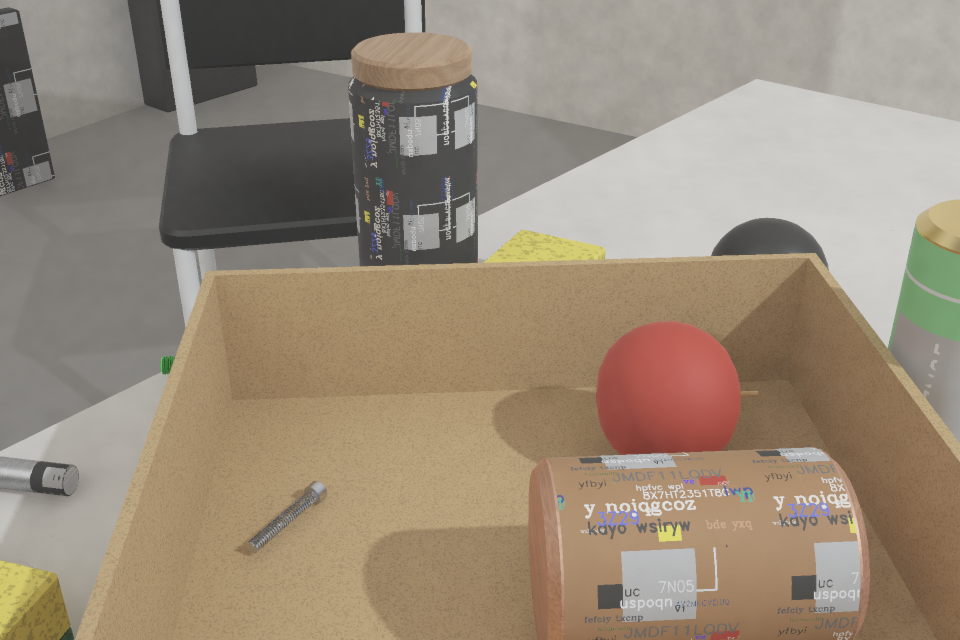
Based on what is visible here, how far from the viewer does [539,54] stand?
122.62 inches

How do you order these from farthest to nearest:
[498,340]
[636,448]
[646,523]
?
[498,340]
[636,448]
[646,523]

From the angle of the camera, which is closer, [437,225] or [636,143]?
[437,225]

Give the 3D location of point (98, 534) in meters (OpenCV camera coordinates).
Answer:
(-0.165, 0.093, 0.461)

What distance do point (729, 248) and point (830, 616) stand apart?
10.27 inches

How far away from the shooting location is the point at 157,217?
257.3cm

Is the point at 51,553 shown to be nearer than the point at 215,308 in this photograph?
Yes

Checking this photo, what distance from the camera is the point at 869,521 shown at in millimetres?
462

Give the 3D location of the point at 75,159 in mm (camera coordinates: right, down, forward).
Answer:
(-1107, -439, 2907)

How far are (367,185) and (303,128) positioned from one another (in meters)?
1.22

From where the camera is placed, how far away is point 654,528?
1.172 ft

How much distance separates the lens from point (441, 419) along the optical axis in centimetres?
53.0

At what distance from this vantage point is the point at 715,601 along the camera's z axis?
355 mm

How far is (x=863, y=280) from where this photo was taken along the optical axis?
26.15 inches

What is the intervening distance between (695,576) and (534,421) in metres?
0.18

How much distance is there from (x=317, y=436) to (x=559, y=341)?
130 millimetres

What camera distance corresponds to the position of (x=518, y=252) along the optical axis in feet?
2.06
